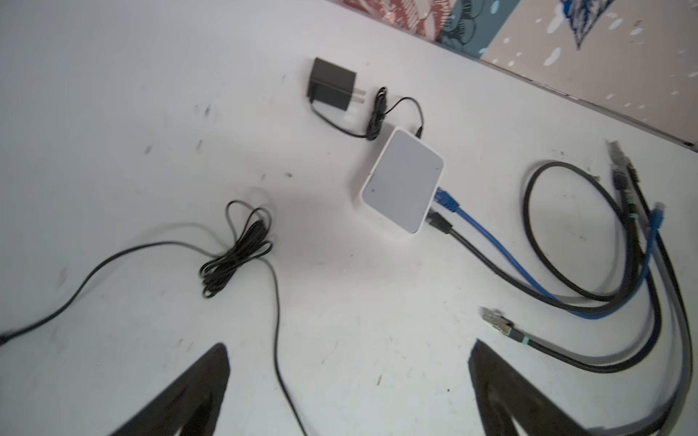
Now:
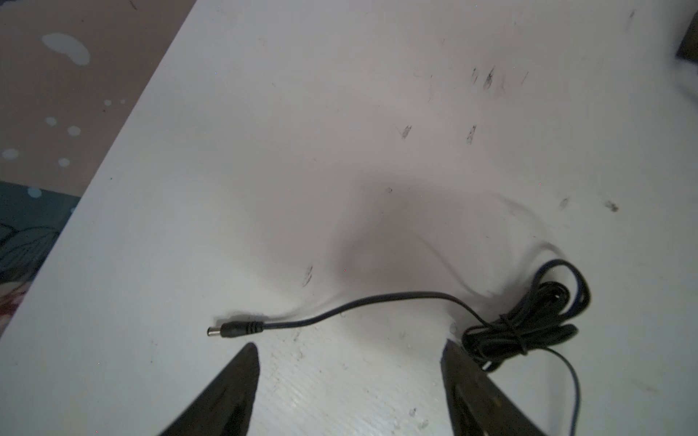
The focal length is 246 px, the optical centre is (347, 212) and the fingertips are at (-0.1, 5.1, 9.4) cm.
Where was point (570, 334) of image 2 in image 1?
[268, 246]
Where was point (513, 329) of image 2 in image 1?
[231, 253]
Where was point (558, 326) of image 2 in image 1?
[259, 243]
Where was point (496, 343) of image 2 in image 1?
[218, 264]
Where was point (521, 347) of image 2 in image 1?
[235, 261]
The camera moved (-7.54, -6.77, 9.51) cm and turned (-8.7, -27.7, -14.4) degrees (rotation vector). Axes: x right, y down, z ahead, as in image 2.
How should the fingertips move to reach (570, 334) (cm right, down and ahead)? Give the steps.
Same point in image 1: (268, 246)
Lens distortion: small
Without the rotation = (268, 246) rotated by (8.7, 27.7, 14.4) degrees = (388, 203)
Disparity in x = 388 - 570 = -182 px
Pixels from centre = 388 - 347 = 41 px
Depth = (focal length × move right - pixels from centre × move ahead) / disparity = (246 × (-7.54) - 41 × 9.51) / (-182) = (-1854.84 - 389.91) / (-182) = -2244.75 / (-182) = 12.3 cm
Right of the camera ≈ 11.2 cm
Down from the camera ≈ 5.7 cm
From the fingertips = (right, down, depth) - fingertips = (11.2, 5.7, 12.3) - (-0.1, 5.1, 9.4) = (11.3, 0.6, 2.9) cm
Between the fingers? no
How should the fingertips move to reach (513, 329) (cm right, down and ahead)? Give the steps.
Same point in image 1: (231, 253)
Lens distortion: small
Without the rotation = (231, 253) rotated by (8.7, 27.7, 14.4) degrees = (356, 200)
Disparity in x = 356 - 513 = -157 px
Pixels from centre = 356 - 347 = 9 px
Depth = (focal length × move right - pixels from centre × move ahead) / disparity = (246 × (-7.54) - 9 × 9.51) / (-157) = (-1854.84 - 85.59) / (-157) = -1940.43 / (-157) = 12.4 cm
Right of the camera ≈ 8.4 cm
Down from the camera ≈ 5.5 cm
From the fingertips = (right, down, depth) - fingertips = (8.4, 5.5, 12.4) - (-0.1, 5.1, 9.4) = (8.5, 0.4, 3.0) cm
Between the fingers? no
